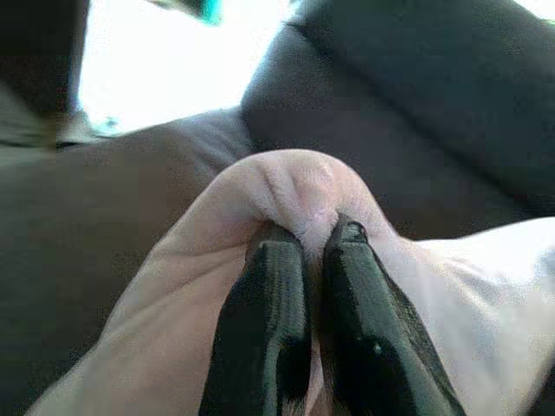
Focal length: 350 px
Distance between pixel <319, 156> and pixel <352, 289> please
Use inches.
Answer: 2 inches
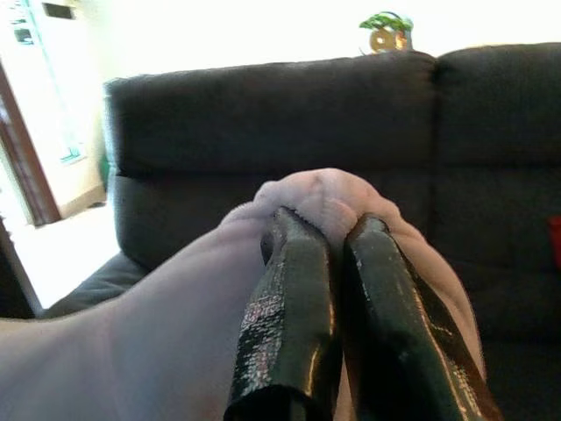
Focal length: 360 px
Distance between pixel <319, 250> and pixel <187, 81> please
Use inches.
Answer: 28 inches
